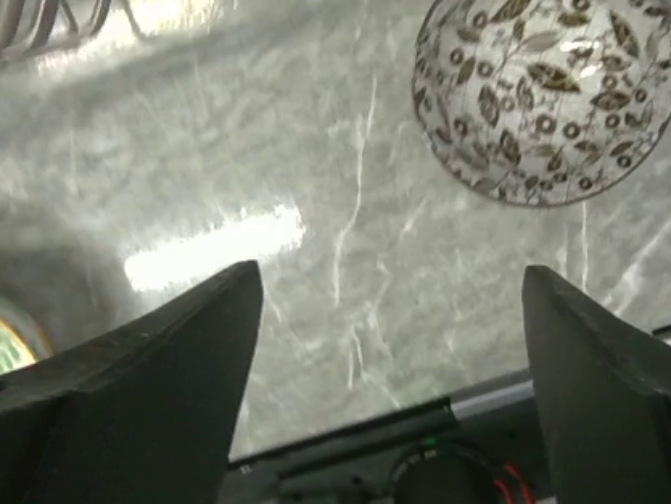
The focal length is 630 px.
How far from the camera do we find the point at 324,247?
1.182 feet

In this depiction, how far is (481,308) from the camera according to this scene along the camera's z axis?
1.198 feet

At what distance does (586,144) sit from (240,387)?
9.03 inches

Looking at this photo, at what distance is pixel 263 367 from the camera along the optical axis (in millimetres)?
393

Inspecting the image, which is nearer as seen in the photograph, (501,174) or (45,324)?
(501,174)

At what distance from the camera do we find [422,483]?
36.3 cm

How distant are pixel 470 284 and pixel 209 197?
0.505 feet

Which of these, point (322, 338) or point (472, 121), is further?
point (322, 338)

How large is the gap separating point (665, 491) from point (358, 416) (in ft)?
1.141

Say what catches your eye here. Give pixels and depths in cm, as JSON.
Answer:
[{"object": "speckled bowl", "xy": [546, 68], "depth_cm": 30.4}]

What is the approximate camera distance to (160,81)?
33.5 cm

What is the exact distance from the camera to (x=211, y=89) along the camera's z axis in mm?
334

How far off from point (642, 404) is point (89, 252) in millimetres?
352

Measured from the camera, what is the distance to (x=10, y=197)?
0.367m

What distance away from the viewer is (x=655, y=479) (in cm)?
6.4

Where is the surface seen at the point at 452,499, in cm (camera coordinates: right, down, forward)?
(6.4, 13.3, 34.4)

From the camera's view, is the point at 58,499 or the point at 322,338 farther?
the point at 322,338

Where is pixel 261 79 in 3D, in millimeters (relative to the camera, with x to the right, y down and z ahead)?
(-38, -90, 329)
